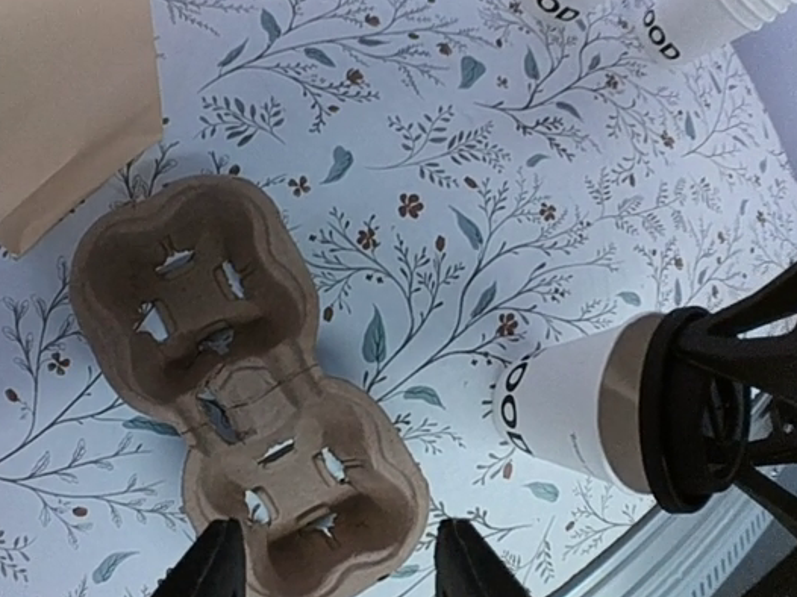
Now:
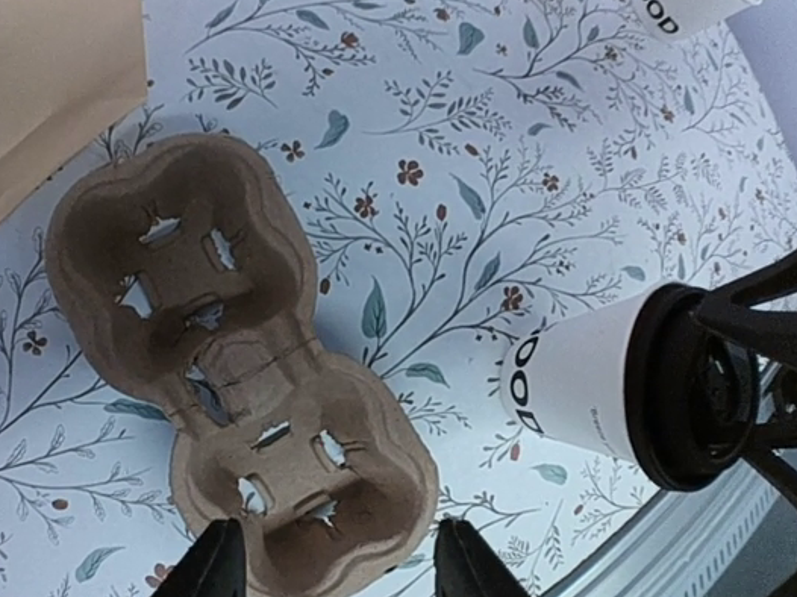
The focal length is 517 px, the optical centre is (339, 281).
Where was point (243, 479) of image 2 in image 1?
[249, 492]
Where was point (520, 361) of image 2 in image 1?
[510, 386]
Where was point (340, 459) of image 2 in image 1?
[340, 475]
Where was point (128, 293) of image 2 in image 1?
[145, 319]
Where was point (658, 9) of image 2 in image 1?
[660, 35]
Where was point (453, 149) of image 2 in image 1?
[453, 182]
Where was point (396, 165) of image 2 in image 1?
[397, 199]
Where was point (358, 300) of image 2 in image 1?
[359, 327]
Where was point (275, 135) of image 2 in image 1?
[282, 171]
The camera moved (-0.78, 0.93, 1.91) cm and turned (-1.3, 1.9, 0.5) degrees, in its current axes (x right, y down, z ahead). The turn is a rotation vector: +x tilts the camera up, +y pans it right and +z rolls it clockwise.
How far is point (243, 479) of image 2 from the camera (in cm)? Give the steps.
Same point in image 1: (249, 492)
Lens distortion: too large to triangulate
Estimated depth ≈ 23.8 cm
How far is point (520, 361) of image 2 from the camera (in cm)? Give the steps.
Same point in image 1: (510, 386)
Lens distortion: too large to triangulate
Estimated depth ≈ 26.4 cm
